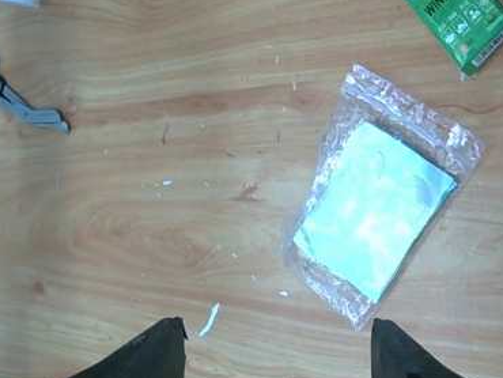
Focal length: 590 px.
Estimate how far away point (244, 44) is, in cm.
38.0
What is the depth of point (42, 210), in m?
0.521
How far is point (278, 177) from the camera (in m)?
0.381
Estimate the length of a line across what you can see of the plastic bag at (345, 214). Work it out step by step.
True size ≈ 13.2 cm
Opposite edges: (301, 278), (422, 104)
Size in the image = sqrt((422 - 301)^2 + (278 - 104)^2) = 212 px
